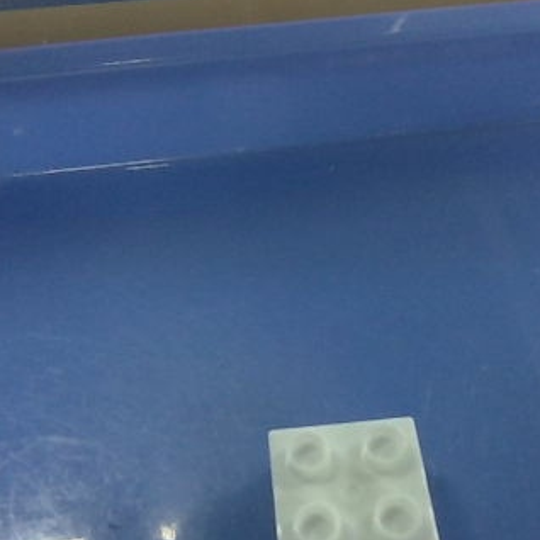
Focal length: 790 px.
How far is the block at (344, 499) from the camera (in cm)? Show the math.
Real size ≈ 3.1 cm
Opposite edges: (276, 505), (428, 492)
Apparent size = √((428 − 276)² + (505 − 492)²) = 153 px
Depth = focal length × real size ÷ apparent size = 790 × 3.1 ÷ 153 = 16.0 cm
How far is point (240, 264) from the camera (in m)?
0.22
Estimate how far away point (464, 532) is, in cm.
17.8
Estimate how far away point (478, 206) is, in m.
0.23
